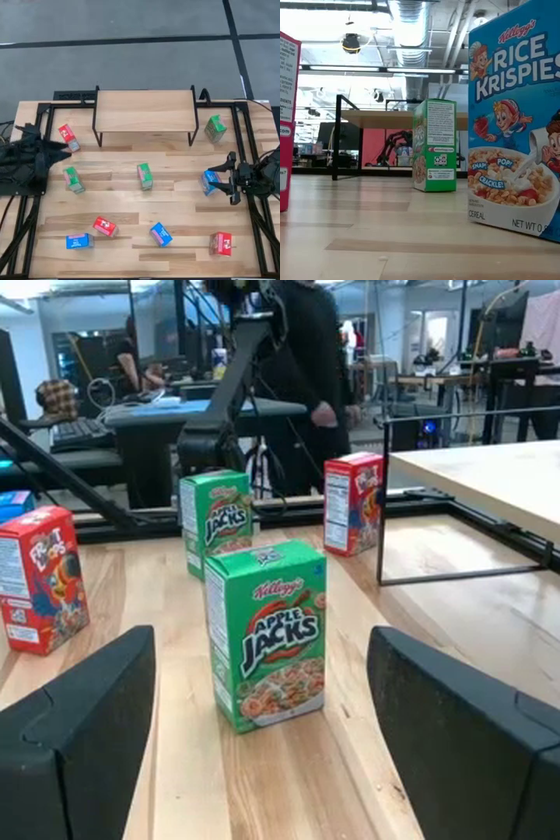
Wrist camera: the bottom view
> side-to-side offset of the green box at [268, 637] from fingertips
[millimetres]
22 right
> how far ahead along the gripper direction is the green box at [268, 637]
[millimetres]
198
